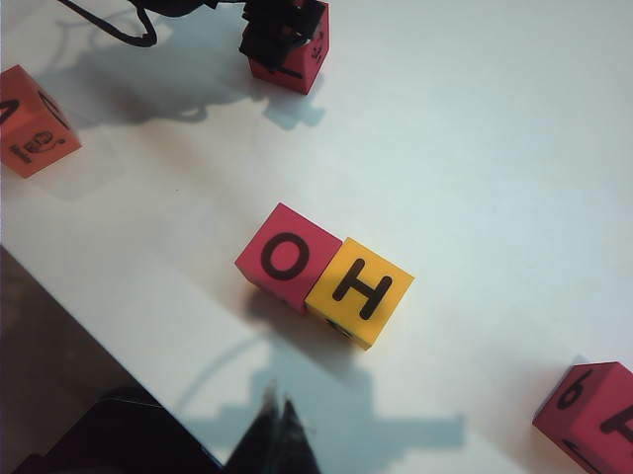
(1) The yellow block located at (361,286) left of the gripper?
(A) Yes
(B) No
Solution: B
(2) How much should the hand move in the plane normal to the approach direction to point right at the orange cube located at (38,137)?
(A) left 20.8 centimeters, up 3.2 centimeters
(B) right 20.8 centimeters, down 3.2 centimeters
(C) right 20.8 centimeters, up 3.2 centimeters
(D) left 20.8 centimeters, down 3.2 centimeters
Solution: D
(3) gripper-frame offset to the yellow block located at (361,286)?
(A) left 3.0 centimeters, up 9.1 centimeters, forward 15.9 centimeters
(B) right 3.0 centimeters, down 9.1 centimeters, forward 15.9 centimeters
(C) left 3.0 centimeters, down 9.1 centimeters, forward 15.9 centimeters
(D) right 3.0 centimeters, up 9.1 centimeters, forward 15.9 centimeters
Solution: B
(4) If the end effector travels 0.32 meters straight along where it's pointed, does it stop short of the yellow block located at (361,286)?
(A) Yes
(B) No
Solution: B
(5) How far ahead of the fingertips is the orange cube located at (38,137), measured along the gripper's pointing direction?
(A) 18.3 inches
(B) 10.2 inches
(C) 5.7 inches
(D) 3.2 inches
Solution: B
